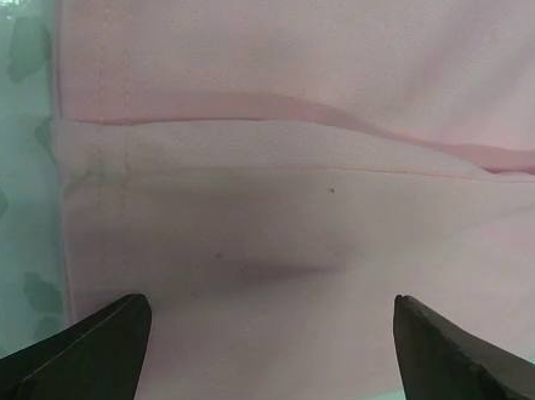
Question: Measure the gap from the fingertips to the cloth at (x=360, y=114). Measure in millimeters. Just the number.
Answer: 72

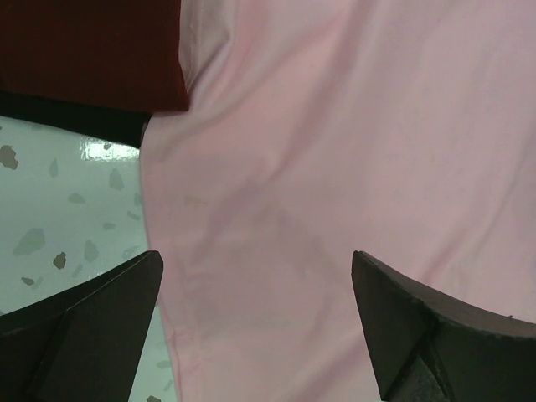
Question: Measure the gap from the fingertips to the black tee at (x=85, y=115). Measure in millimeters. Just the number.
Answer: 162

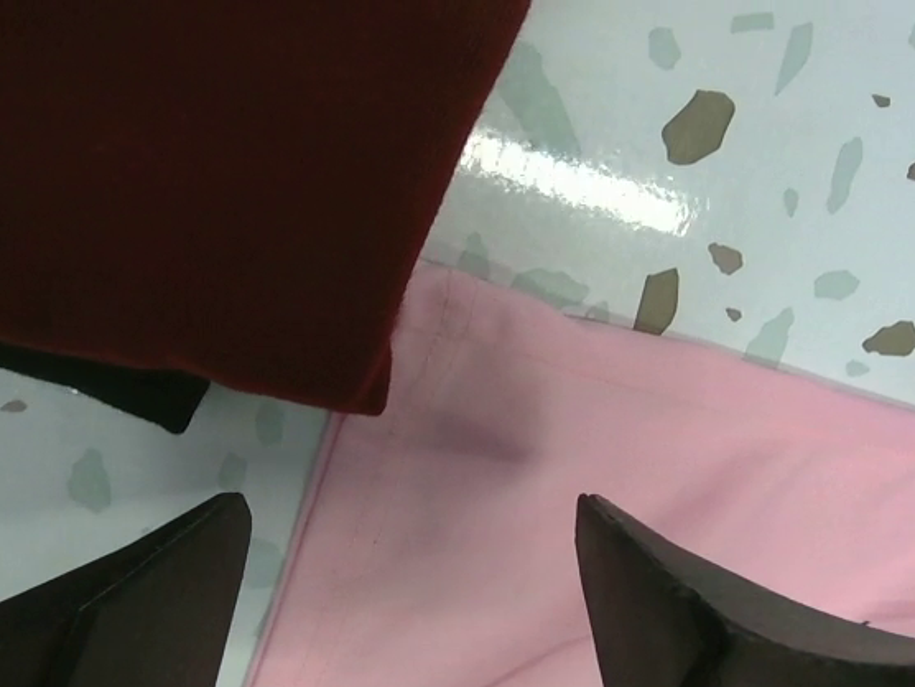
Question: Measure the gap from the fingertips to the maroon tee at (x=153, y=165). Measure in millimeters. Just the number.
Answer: 90

